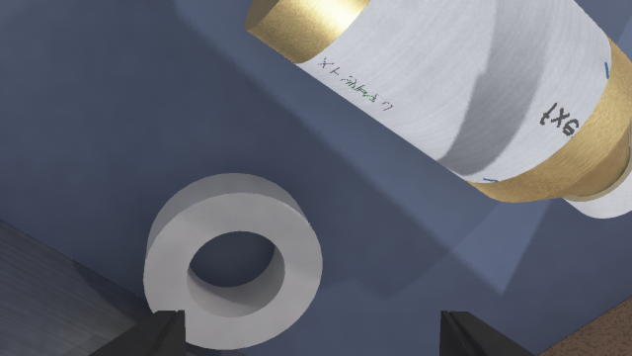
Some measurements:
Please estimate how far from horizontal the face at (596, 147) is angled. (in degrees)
7
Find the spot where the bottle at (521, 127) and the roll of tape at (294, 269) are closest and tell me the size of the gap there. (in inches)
1.5
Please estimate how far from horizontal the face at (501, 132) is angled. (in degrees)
31
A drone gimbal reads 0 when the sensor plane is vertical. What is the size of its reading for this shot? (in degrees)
65
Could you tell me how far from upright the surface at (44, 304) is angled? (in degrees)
0
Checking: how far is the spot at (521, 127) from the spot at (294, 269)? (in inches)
3.3
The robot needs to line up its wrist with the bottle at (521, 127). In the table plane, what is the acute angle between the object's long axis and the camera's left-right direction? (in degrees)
35
